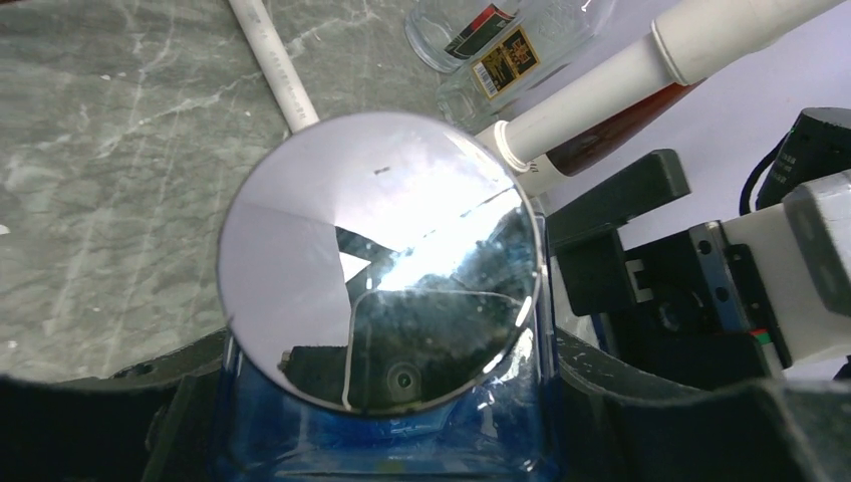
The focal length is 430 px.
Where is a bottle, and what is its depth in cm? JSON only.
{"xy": [533, 49], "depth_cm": 44.5}
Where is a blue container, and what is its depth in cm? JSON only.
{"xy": [489, 436], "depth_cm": 8.0}
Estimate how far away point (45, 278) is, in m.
0.229
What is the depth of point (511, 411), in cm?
8.2
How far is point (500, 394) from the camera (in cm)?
8.2
